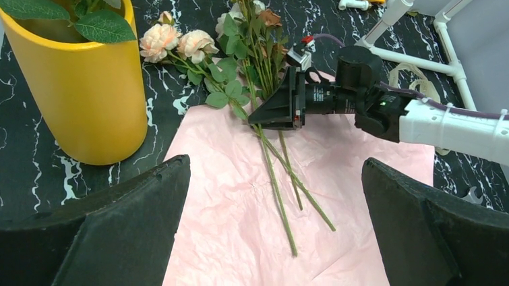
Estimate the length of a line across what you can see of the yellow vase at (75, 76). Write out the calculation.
Real size ~ 11.3 cm
Edges: (33, 96), (137, 49)
Size in the image = sqrt((137 - 33)**2 + (96 - 49)**2) = 114 px
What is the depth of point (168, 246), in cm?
12.1
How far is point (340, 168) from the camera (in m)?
0.593
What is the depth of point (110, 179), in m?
0.429
